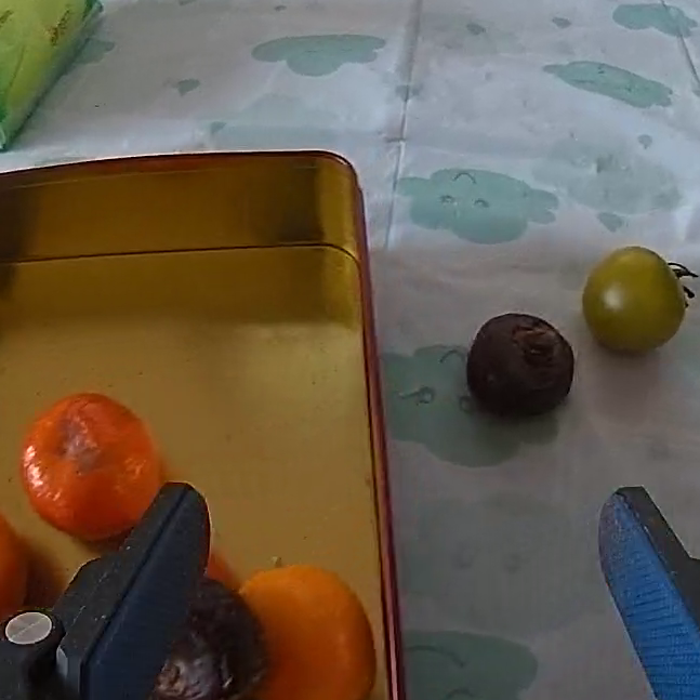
width of the dark wrinkled fruit at x=520, y=362 in scene: 3 cm.
distance the gold tin tray at x=202, y=290 to the dark wrinkled fruit at x=520, y=362: 12 cm.
